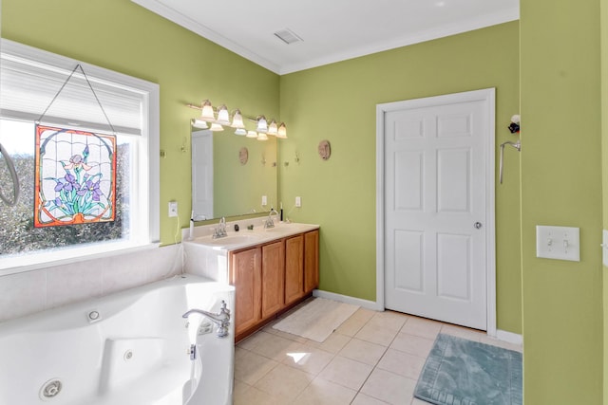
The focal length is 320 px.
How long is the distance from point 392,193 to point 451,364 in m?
1.64

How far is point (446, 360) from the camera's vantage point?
242 centimetres

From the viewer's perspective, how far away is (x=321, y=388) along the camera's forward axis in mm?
2123

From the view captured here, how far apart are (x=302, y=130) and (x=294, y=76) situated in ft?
2.23

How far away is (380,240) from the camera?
11.1 feet

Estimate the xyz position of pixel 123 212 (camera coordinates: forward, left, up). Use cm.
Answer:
(247, 140, -8)

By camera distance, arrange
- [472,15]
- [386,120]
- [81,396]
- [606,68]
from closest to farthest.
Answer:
[606,68], [81,396], [472,15], [386,120]

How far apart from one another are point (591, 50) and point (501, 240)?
203 cm

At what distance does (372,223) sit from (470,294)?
1.13m

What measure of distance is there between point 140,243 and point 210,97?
4.88 ft

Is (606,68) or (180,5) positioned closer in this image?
(606,68)

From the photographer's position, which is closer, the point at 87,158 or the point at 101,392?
the point at 101,392

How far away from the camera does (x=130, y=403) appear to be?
182cm

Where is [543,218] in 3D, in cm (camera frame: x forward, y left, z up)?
(118, -89, -6)

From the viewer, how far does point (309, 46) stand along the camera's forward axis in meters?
3.33

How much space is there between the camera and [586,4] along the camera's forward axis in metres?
1.11

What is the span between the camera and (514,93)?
8.84 ft

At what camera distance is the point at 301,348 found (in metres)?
2.63

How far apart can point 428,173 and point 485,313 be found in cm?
139

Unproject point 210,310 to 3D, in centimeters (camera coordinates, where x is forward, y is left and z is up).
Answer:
(211, 62, -72)

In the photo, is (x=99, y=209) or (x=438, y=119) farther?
(x=438, y=119)

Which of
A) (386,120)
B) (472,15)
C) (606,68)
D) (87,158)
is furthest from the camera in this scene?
(386,120)

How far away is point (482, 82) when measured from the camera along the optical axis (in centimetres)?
283
